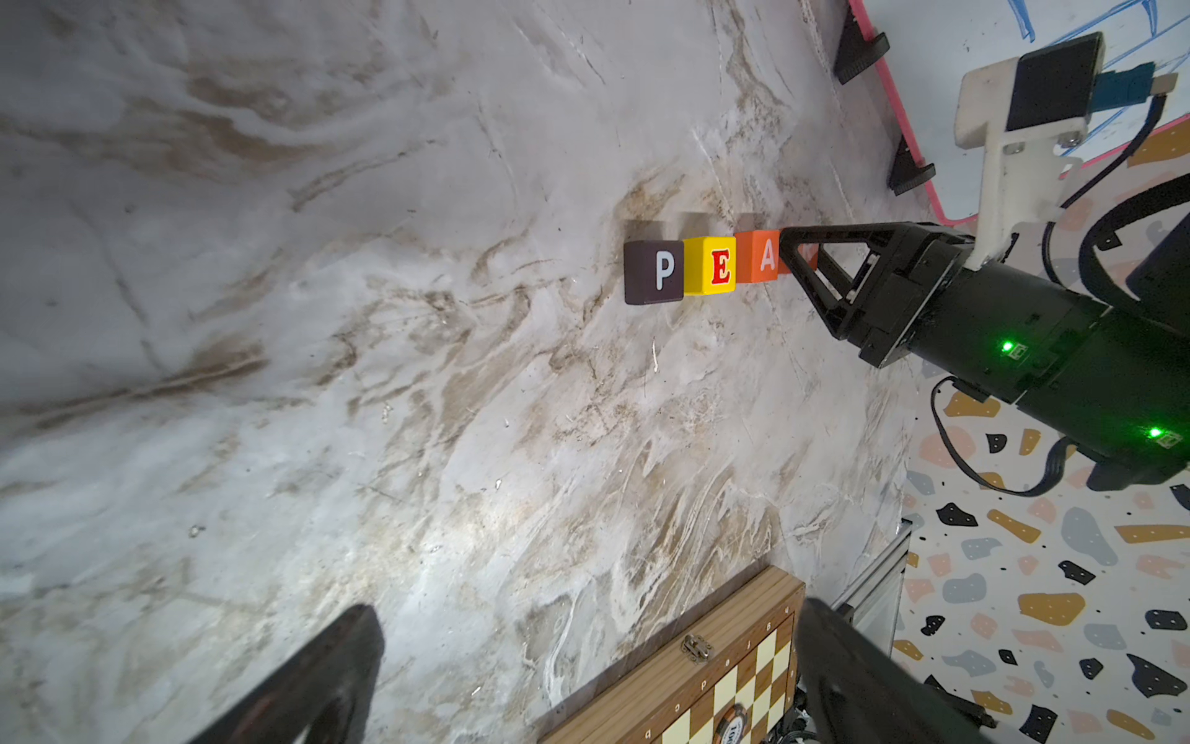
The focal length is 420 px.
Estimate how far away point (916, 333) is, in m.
0.235
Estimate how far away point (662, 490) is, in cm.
26.4
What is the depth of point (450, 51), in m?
0.152
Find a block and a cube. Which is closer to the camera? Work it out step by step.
Block: at (654, 259), depth ≈ 20.9 cm
Cube: at (758, 261), depth ≈ 26.1 cm
Depths: 20.9 < 26.1
Answer: block
